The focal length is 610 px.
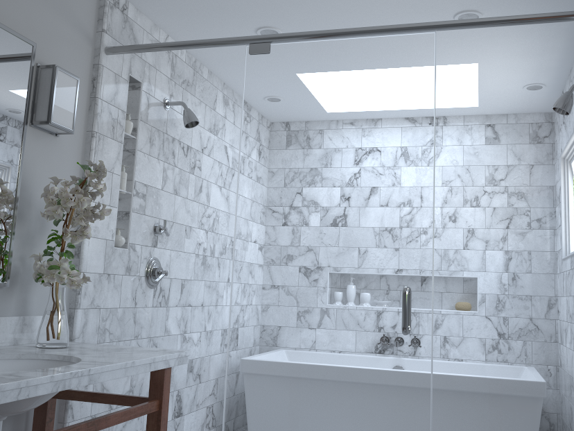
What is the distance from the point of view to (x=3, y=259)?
236 cm

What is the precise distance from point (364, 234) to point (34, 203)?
15.3 ft

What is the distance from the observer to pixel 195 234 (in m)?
6.24

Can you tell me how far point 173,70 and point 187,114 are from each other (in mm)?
789

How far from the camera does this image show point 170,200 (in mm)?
6252

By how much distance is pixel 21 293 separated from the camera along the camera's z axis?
2.49 meters

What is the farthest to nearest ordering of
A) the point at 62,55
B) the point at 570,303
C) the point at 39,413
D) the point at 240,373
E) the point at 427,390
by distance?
the point at 240,373 → the point at 570,303 → the point at 427,390 → the point at 62,55 → the point at 39,413

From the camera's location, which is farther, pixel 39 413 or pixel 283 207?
pixel 283 207

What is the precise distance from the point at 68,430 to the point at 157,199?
4.45 m

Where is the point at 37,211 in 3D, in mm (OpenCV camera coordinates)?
(-1028, -18, 2572)

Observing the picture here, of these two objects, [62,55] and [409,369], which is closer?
[62,55]

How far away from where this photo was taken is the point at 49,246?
2.64 m

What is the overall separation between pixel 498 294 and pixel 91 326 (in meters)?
3.96

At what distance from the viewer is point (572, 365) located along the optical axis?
5.43 m

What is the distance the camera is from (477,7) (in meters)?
2.97

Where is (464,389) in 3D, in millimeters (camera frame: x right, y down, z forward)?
(1505, 1471, 5199)

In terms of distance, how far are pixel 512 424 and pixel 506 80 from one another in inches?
148

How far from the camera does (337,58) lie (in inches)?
273

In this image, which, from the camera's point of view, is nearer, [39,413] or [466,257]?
[39,413]

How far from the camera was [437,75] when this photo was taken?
7.53m

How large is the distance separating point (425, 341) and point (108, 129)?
3.89m

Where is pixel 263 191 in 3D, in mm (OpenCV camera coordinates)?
(-285, -283, 7360)

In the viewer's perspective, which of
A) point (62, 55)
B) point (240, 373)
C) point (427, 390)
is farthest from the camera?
point (240, 373)
